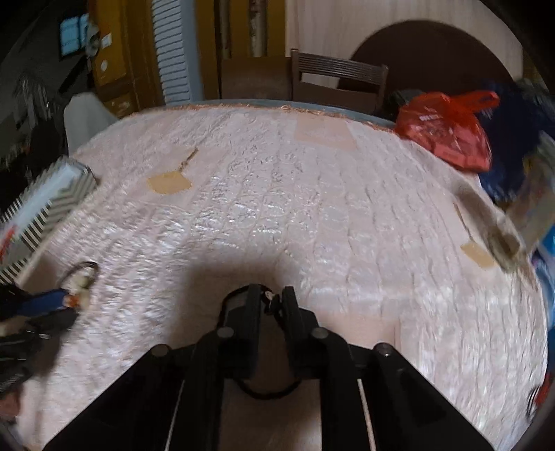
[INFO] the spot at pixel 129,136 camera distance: 36.9 cm.
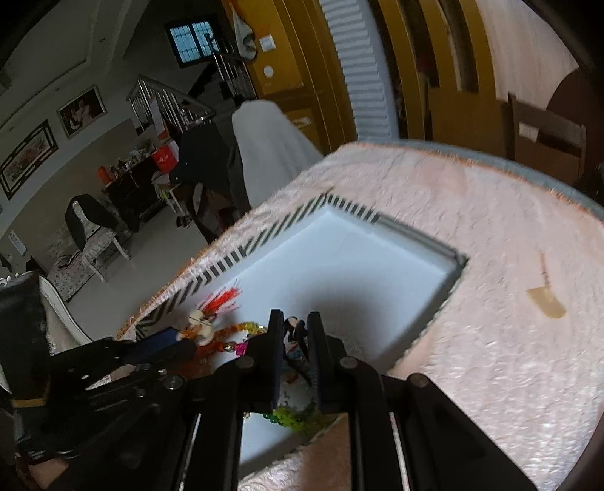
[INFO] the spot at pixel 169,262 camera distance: 191.5 cm.
